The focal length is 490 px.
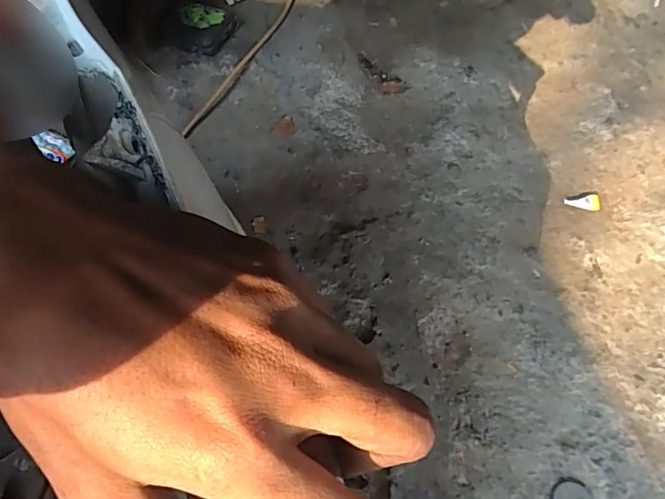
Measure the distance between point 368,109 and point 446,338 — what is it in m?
0.41

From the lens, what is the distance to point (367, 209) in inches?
29.73

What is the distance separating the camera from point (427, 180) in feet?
2.62

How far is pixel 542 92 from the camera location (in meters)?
0.94

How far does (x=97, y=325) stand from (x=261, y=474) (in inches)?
2.22

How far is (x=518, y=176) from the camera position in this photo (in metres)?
0.85

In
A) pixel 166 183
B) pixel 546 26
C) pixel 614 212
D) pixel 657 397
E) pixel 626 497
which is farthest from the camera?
pixel 546 26

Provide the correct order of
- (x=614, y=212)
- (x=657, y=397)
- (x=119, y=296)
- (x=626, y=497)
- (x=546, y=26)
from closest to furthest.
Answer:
(x=119, y=296)
(x=626, y=497)
(x=657, y=397)
(x=614, y=212)
(x=546, y=26)

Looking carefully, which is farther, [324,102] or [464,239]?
[324,102]

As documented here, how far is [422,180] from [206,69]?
428mm

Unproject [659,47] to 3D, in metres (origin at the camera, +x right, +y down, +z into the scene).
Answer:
(0.611, -0.389, 1.018)

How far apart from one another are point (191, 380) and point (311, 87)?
799 millimetres

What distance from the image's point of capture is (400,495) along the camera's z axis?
58.8cm

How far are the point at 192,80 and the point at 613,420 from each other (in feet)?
2.59

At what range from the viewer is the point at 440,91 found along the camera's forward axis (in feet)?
2.97

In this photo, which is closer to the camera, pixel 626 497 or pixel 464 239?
pixel 626 497

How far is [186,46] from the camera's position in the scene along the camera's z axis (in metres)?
0.84

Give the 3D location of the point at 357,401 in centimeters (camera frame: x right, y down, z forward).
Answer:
(0.6, 4.3, 14.9)

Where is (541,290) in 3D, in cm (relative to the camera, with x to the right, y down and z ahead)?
(28.2, 5.2, 75.0)

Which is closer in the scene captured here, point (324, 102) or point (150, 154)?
point (150, 154)

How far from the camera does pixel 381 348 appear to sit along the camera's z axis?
0.66 metres

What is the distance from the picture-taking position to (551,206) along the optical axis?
827 mm

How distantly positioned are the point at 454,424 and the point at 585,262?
322 mm
